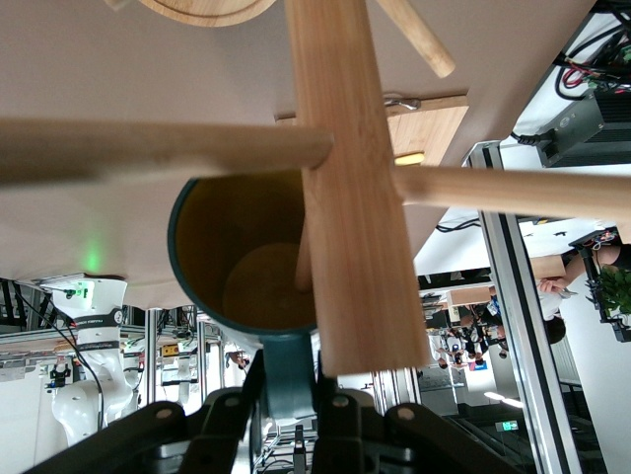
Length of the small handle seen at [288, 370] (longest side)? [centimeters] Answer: Around 2.9 cm, longest side.
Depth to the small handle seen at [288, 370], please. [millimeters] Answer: The small handle seen at [288, 370] sits about 130 mm away.
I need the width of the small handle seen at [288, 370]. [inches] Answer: Probably around 0.6 in.
